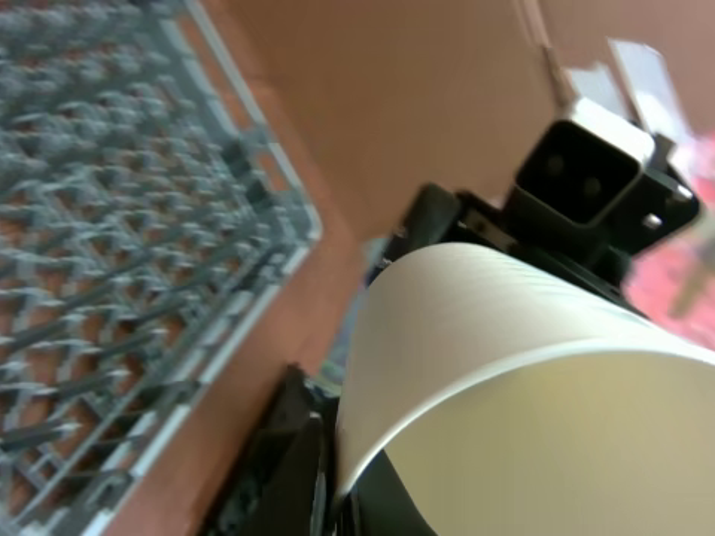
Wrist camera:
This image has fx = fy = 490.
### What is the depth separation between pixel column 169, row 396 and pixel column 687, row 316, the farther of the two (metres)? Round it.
0.55

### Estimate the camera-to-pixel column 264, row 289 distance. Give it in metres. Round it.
0.54

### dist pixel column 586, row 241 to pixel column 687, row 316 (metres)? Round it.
0.89

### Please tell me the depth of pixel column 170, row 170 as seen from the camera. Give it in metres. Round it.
0.56

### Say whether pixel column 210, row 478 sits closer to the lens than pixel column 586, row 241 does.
nope

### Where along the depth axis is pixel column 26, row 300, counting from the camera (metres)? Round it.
0.38

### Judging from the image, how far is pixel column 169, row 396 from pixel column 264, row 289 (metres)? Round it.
0.17

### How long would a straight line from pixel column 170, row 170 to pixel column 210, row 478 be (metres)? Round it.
0.35

